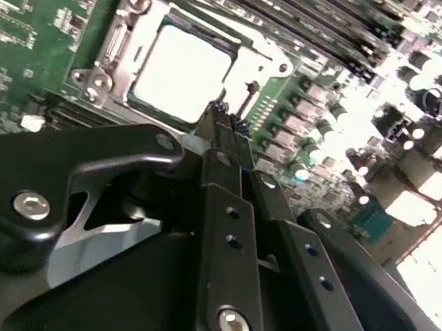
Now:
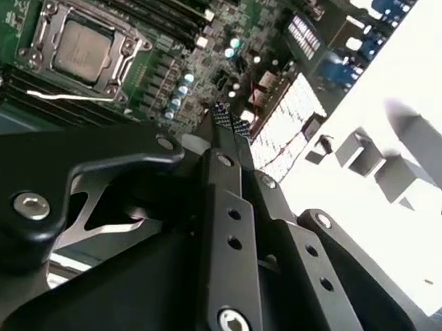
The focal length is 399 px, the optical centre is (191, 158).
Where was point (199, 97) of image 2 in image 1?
[348, 147]
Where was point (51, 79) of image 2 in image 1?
[121, 118]
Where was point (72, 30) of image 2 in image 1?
[169, 41]
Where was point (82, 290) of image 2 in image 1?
on the gripper
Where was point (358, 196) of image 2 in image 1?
out of view
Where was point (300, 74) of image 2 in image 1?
out of view
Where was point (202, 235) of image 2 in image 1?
on the gripper
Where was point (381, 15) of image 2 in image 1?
out of view
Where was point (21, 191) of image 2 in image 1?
on the gripper
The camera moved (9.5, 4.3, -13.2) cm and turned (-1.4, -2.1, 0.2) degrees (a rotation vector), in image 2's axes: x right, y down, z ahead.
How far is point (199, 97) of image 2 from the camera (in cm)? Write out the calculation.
Match in image 1: (348, 147)
Lens distortion: small
Without the rotation = (348, 147) rotated by (1.4, 2.1, -0.2) degrees = (365, 136)
Disparity in x = 365 − 199 = 166 px
Pixels from centre = 365 − 191 = 174 px
Depth = (focal length × move right − pixels from centre × move ahead) / disparity = (399 × 9.5 − 174 × (-13.2)) / 166 = (3790.5 − (-2296.8)) / 166 = 6087.3 / 166 = 36.7 cm
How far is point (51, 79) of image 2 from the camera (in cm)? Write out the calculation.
Match in image 1: (121, 118)
Lens distortion: small
Without the rotation = (121, 118) rotated by (1.4, 2.1, -0.2) degrees = (136, 109)
Disparity in x = 136 − 51 = 85 px
Pixels from centre = 136 − 191 = -55 px
Depth = (focal length × move right − pixels from centre × move ahead) / disparity = (399 × 9.5 − (-55) × (-13.2)) / 85 = (3790.5 − 726) / 85 = 3064.5 / 85 = 36.1 cm
